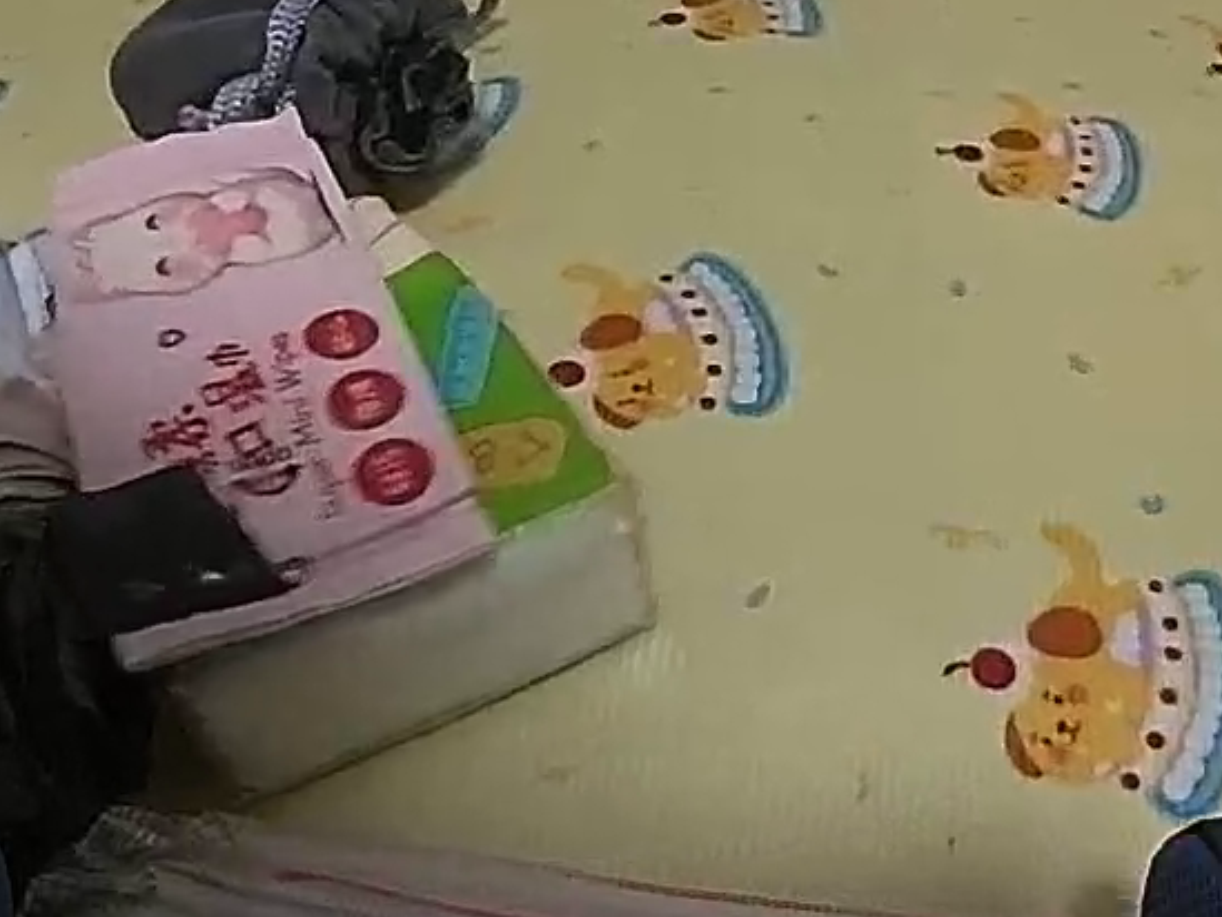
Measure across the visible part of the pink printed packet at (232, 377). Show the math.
Real size ≈ 3.9 cm
Endpoints: (73, 428), (401, 323)
Apparent size = sqrt((401 - 73)^2 + (428 - 323)^2) = 344 px
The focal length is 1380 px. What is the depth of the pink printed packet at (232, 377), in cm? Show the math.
Distance from the camera = focal length * real size / apparent size = 1380 * 3.9 / 344 = 15.6 cm
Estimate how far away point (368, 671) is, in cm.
14.0
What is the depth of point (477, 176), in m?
0.236
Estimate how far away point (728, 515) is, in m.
0.174
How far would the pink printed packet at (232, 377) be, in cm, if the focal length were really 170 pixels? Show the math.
Distance from the camera = focal length * real size / apparent size = 170 * 3.9 / 344 = 1.9 cm
